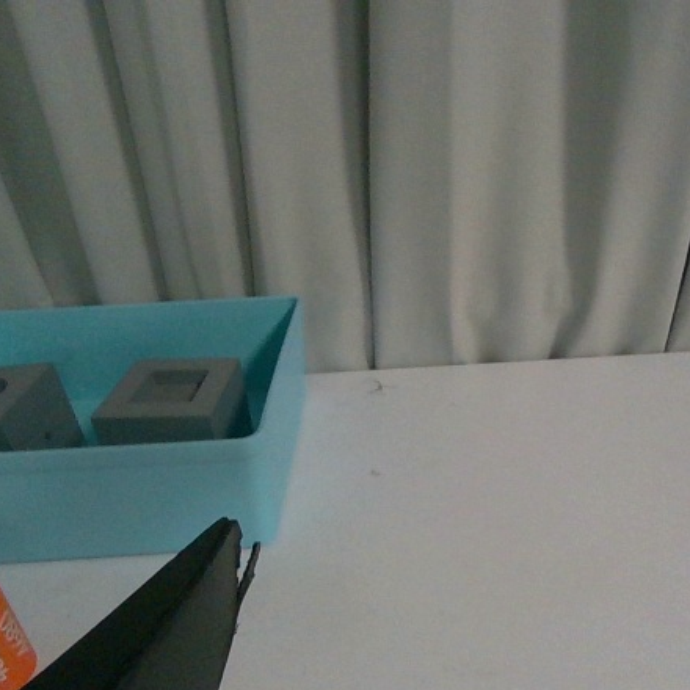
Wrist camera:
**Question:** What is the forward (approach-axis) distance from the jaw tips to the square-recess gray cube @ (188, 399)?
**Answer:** About 13.4 in.

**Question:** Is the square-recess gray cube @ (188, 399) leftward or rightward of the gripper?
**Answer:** Left.

